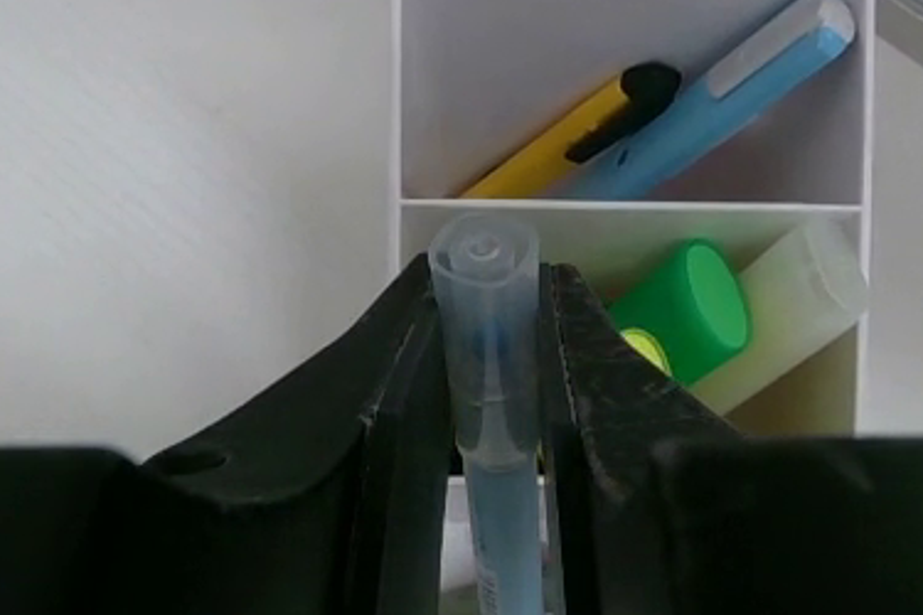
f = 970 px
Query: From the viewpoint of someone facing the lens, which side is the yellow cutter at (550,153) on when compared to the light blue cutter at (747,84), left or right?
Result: right
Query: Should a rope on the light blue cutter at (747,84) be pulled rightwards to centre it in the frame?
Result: no
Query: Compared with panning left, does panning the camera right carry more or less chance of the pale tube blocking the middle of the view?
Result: more
